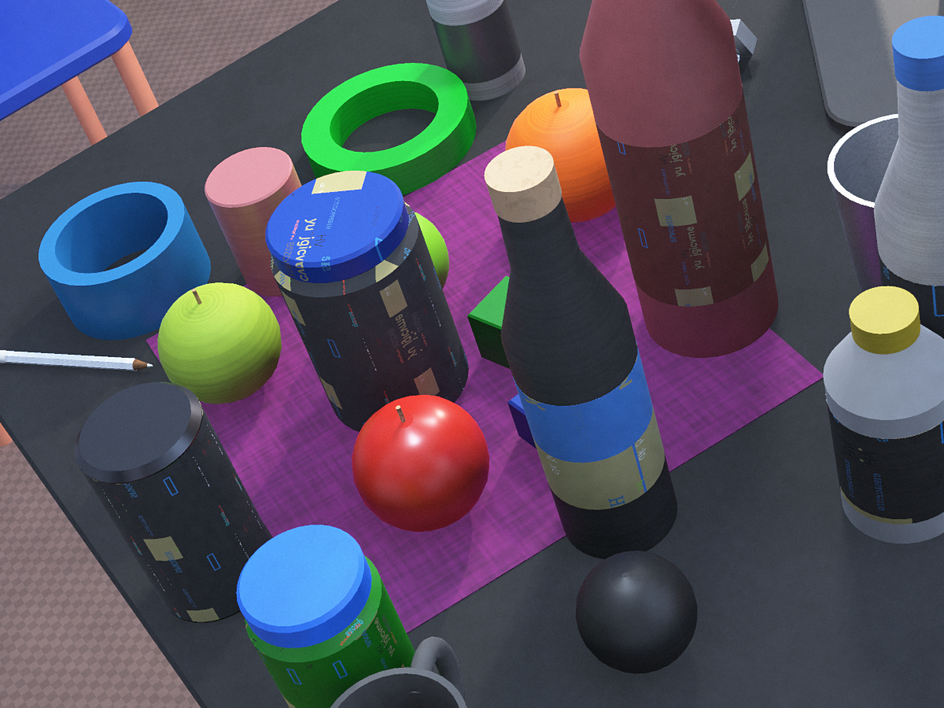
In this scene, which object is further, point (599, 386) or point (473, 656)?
point (473, 656)

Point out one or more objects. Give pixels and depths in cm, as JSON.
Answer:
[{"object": "pencil", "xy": [72, 360], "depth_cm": 105.9}]

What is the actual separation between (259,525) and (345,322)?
0.378ft

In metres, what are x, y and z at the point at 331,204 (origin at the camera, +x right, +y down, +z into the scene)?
(-0.074, -0.079, 0.892)

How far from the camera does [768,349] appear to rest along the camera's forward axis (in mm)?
926

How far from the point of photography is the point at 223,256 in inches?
43.57

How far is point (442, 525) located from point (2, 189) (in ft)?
6.781

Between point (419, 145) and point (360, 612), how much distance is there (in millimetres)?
447

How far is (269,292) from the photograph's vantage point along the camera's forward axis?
106.0 cm

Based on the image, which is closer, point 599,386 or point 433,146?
point 599,386

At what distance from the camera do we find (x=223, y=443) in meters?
0.981

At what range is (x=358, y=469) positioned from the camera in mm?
868

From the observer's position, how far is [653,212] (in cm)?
86.6

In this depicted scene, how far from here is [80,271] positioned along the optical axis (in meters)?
1.109

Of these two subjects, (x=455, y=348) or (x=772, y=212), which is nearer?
(x=455, y=348)

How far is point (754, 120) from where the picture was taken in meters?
1.070

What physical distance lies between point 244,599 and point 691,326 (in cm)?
31.4

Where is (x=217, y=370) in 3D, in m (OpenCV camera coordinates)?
(-0.145, 0.010, 0.961)
